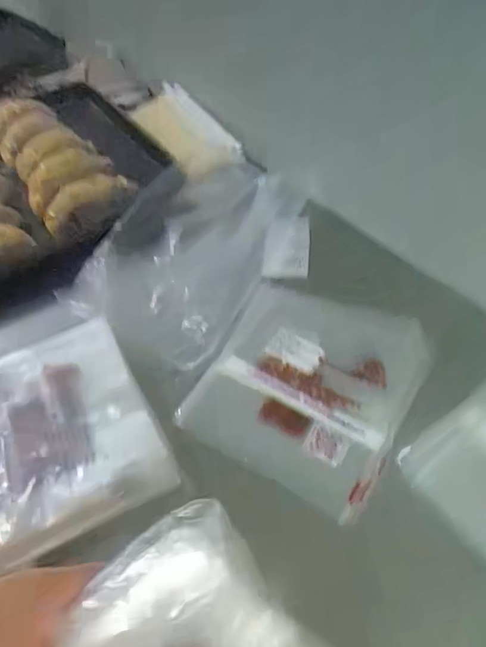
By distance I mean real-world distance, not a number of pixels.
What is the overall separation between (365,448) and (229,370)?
142mm

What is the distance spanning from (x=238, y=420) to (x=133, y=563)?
17.6 centimetres

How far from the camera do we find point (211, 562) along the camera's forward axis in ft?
0.807

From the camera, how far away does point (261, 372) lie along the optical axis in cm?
43.9

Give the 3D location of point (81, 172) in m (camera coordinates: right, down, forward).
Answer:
(-0.202, -0.190, 0.578)

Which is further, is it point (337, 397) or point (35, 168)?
point (35, 168)

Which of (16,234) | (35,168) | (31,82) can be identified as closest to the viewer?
(16,234)

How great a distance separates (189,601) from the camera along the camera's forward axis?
243mm

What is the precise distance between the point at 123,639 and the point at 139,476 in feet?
0.441

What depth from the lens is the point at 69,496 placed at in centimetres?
35.2

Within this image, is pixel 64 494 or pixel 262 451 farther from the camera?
pixel 262 451

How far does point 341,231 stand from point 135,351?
26.7cm

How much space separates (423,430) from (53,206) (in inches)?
17.99

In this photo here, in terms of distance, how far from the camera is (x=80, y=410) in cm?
40.3

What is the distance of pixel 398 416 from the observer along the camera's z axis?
0.400 m

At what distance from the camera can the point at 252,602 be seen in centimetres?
26.3

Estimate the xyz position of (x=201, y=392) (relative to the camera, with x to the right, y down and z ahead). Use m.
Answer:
(-0.039, 0.065, 0.431)

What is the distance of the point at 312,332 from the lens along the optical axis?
0.475m

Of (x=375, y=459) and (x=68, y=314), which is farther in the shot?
(x=68, y=314)

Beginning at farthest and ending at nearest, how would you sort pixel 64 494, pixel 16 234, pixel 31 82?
pixel 31 82, pixel 16 234, pixel 64 494

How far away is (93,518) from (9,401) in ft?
0.439

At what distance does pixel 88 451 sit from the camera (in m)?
0.378

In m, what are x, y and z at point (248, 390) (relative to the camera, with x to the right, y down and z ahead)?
(0.005, 0.063, 0.430)
